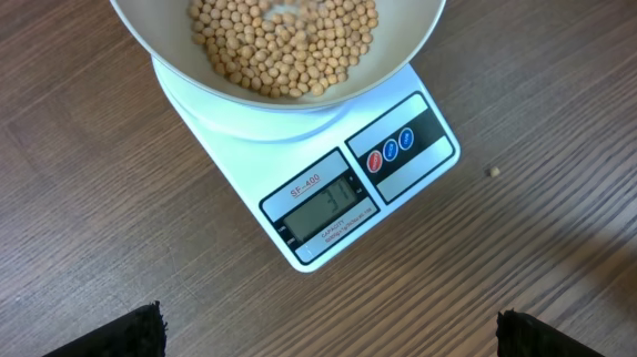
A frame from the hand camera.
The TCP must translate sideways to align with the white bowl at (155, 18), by 10cm left.
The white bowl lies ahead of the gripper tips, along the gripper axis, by 14cm.
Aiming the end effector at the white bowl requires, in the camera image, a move up.
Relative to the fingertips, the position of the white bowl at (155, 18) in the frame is higher.
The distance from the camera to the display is 25cm.
